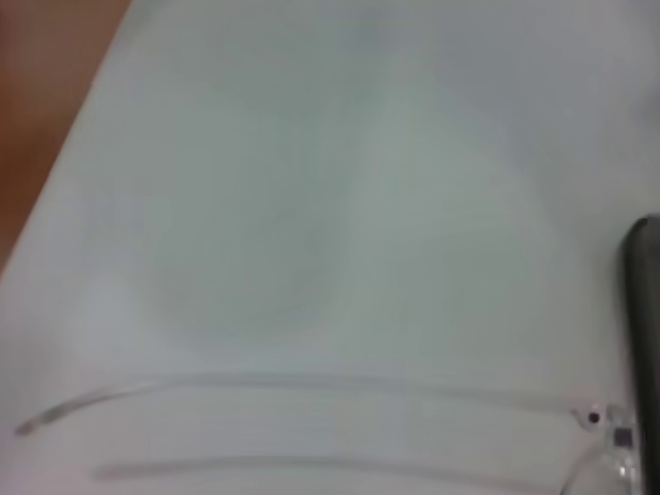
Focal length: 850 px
[request] depth of the spot at pixel (143, 404)
In cm, please. Leave out the unit.
[reply] 29
[request] How far from the camera would you say the spot at pixel (491, 241) is (cm)? Leave out the unit.
[reply] 31
[request] Please tell me the depth of the spot at pixel (648, 90) as seen from the camera. In cm, please. Leave out the unit.
[reply] 32
[request] Please give distance of the spot at pixel (35, 337) from the spot at pixel (143, 404). In cm, please. Leave out the unit.
[reply] 4
[request] From the camera, how far is the spot at pixel (138, 323) (cm)? Leave out the unit.
[reply] 30
[request] How far does the spot at pixel (381, 45) lie from the point of view of this shot (cm)? Leave out the unit.
[reply] 33
[request] How far away from the viewer does the spot at pixel (35, 337) sit (cm)? Leave out the unit.
[reply] 29
